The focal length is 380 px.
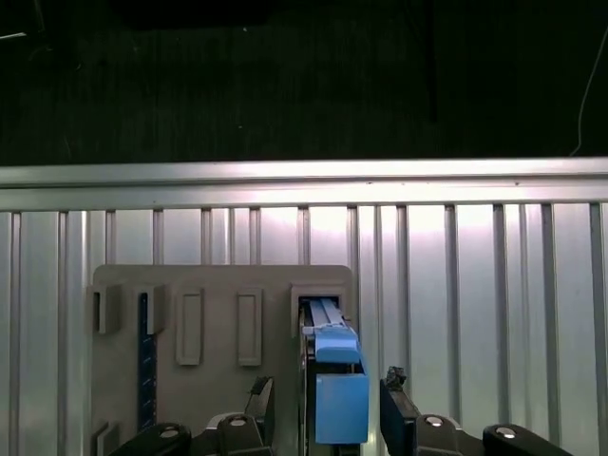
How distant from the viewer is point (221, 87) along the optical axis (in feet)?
3.713

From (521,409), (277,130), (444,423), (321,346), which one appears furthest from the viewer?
(277,130)

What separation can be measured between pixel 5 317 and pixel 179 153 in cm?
88.9

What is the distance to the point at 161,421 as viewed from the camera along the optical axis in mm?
291

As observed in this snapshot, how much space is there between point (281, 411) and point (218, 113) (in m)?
1.004

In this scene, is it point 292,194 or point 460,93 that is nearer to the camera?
point 292,194

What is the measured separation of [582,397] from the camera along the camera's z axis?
298 mm

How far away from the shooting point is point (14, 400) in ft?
0.986

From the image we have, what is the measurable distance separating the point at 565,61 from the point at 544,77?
0.275 feet

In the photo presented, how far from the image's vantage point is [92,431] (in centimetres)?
29.0

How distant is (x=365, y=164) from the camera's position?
0.306m

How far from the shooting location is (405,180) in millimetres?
306

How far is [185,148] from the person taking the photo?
1127 millimetres

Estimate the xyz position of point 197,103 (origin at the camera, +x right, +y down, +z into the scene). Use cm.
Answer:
(-32.3, -39.0, 113.0)

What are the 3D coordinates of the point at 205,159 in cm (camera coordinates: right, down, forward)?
(-29.6, -22.0, 112.7)

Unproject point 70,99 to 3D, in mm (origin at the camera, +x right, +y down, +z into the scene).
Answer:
(-711, -405, 1133)

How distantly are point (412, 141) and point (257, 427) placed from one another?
1123mm

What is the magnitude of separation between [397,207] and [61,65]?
126.5 cm

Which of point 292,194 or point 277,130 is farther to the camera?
point 277,130

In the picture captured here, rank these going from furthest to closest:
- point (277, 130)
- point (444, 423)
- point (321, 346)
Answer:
1. point (277, 130)
2. point (321, 346)
3. point (444, 423)

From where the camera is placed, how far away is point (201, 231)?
0.304 m

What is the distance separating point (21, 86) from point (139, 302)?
1.243 metres

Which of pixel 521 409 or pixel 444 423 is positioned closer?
pixel 444 423
